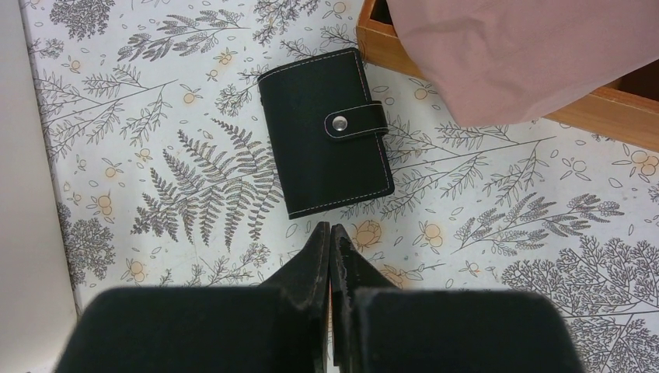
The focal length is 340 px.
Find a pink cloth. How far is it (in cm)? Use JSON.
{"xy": [514, 57], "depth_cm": 14.9}
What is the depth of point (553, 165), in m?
0.225
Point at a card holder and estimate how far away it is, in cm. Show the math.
Position in the image: (326, 120)
Edge pixels: (310, 58), (346, 205)
Apparent size = √((346 - 310)² + (205 - 58)²) = 151 px
Actual size ≈ 10.3 cm
Distance = focal length · actual size / apparent size = 340 · 10.3 / 151 = 23.2 cm
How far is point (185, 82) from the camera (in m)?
0.263
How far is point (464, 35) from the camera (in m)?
0.158
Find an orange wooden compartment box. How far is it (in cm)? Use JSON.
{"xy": [616, 113], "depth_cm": 18.6}
